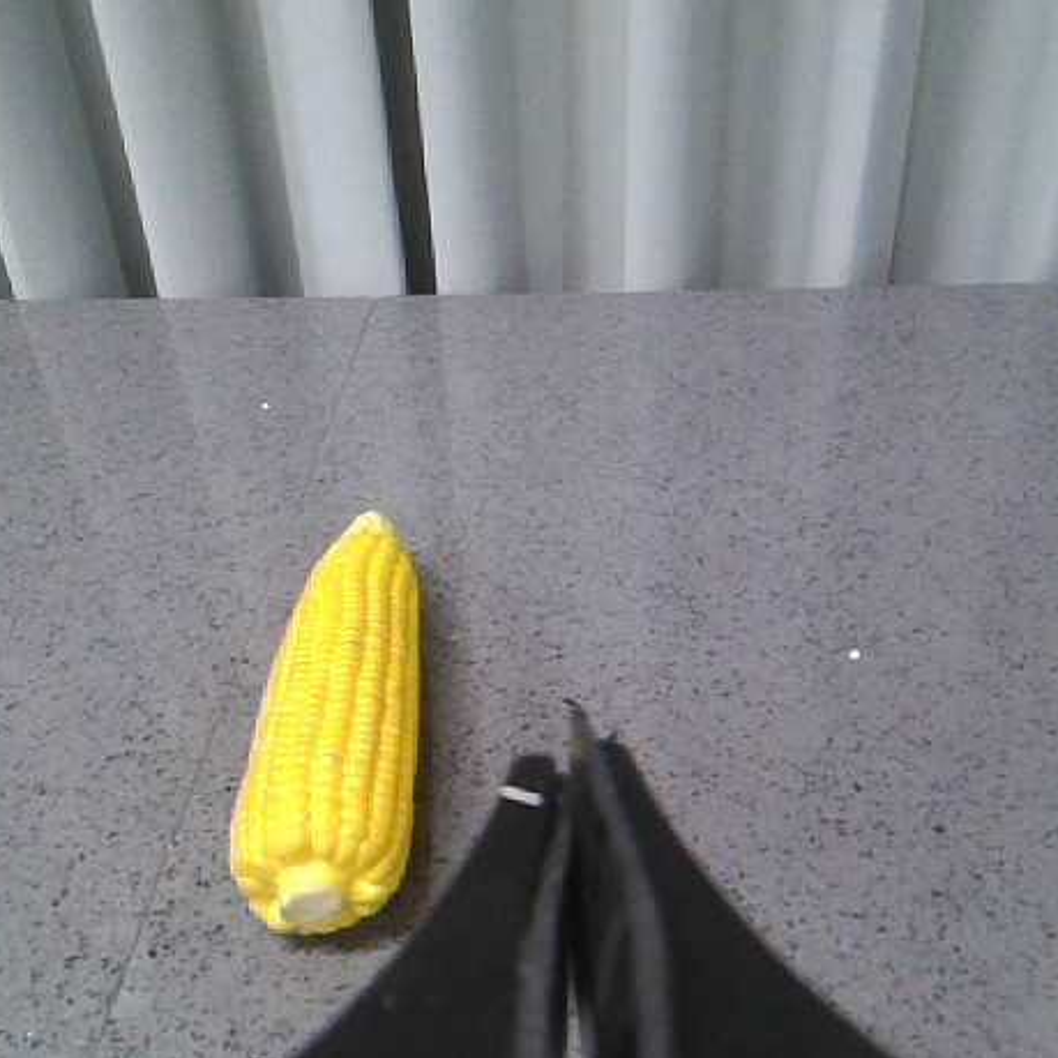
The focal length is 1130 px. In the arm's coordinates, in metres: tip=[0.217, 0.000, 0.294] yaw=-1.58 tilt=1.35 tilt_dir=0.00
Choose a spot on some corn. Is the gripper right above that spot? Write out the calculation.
Corn: at (323, 807)
Going straight down, the gripper lands: below the picture
Gap right in the picture: about -0.075 m
Gap up in the picture: about 0.130 m
Picture right, in the arm's axes = (cos(yaw), sin(yaw)) = (cos(-1.58), sin(-1.58)) = (-0.009, -1.000)
Picture up, in the arm's axes = (-sin(yaw), cos(yaw)) = (1.000, -0.009)
Move = gap right * picture right + gap up * picture up = -0.075 * (-0.009, -1.000) + 0.130 * (1.000, -0.009) = (0.131, 0.074) m
Target = tip + move = (0.217, 0.000) + (0.131, 0.074) = (0.348, 0.074) m
Distance to move = sqrt(0.131^2 + 0.074^2) = 0.150 m
Lined up (within 0.02 m)? 0.150 >= 0.02, so no
